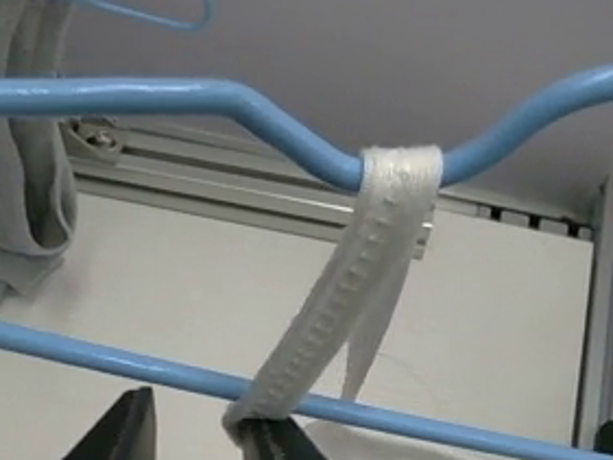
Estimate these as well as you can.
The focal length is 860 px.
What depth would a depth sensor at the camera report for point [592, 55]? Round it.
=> 59 centimeters
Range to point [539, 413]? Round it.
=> 58 centimeters
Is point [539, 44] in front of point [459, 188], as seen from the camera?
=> yes
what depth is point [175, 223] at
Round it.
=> 66 centimeters
